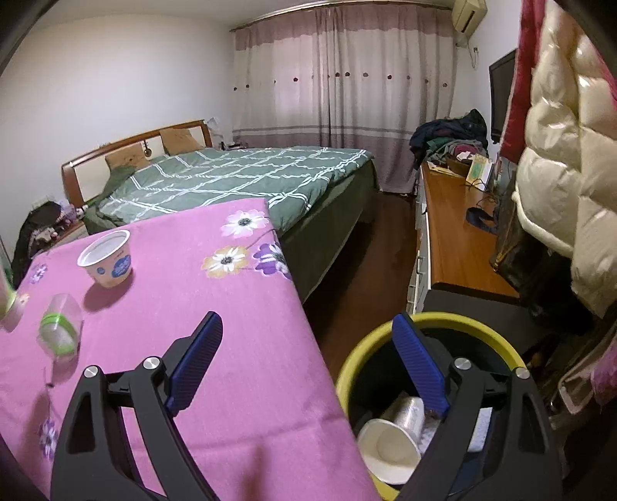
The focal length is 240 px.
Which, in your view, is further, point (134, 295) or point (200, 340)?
point (134, 295)

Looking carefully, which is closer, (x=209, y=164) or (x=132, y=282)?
(x=132, y=282)

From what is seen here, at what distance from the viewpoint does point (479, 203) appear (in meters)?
0.93

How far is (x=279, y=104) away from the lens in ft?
8.88

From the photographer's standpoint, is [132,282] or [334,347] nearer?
[132,282]

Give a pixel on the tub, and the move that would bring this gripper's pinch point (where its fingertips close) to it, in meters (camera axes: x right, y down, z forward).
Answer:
(108, 262), offset (-0.255, -0.023, 0.097)

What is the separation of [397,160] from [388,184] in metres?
0.31

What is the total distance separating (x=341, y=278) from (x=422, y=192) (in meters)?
0.83

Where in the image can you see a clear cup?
[407,412]

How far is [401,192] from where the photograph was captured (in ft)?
8.60

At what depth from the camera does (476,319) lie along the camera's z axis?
482 mm

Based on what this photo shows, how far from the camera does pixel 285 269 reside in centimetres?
27.5

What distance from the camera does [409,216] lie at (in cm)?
226.5

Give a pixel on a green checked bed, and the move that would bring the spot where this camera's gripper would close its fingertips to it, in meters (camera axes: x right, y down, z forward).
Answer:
(231, 181), offset (-0.434, -0.448, 1.171)

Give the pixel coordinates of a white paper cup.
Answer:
(390, 451)

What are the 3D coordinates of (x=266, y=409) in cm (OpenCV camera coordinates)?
(-2.7, 11.0, 13.8)

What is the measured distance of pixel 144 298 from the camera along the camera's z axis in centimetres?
23.3

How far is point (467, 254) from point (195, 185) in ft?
4.76

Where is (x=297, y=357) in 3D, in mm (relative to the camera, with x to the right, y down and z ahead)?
(-7, 84, 177)

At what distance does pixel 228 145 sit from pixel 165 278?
11.044 feet

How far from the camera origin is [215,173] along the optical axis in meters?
1.57

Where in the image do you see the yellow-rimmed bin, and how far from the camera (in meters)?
(444, 319), 0.251 meters

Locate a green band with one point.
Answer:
(59, 319)
